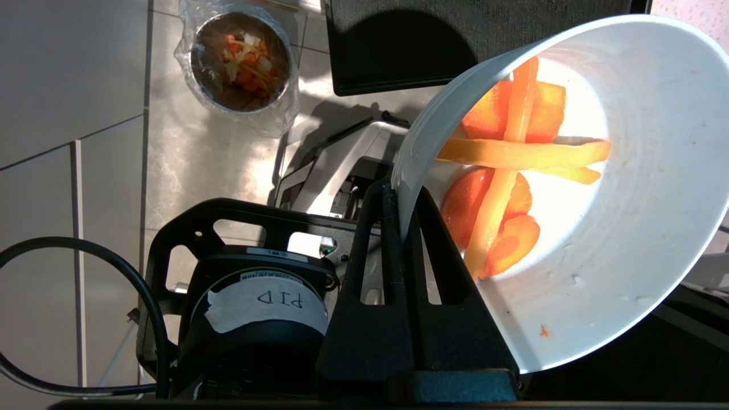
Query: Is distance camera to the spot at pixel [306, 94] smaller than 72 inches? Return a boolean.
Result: true
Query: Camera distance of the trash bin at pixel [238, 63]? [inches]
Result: 31.5
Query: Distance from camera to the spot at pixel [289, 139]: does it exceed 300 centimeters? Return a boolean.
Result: false
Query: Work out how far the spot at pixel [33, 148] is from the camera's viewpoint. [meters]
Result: 0.493
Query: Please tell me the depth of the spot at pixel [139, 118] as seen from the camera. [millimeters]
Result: 889
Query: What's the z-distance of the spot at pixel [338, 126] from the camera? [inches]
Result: 42.7
